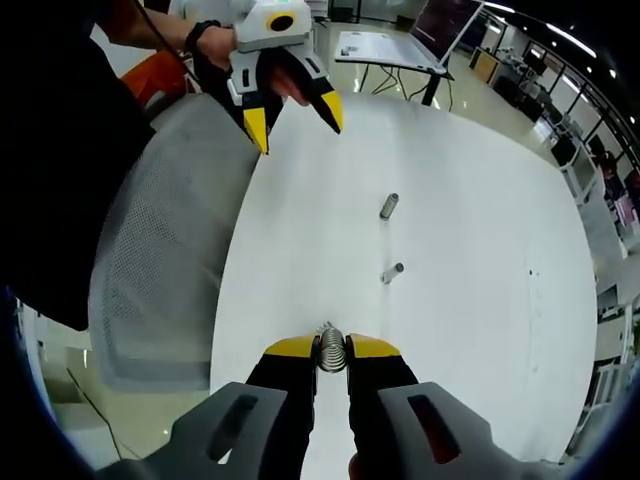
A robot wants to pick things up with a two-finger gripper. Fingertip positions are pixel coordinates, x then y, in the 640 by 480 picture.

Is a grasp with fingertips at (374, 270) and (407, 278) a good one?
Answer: Yes

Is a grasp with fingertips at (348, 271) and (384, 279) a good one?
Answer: No

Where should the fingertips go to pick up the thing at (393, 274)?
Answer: [[379, 274], [403, 273]]

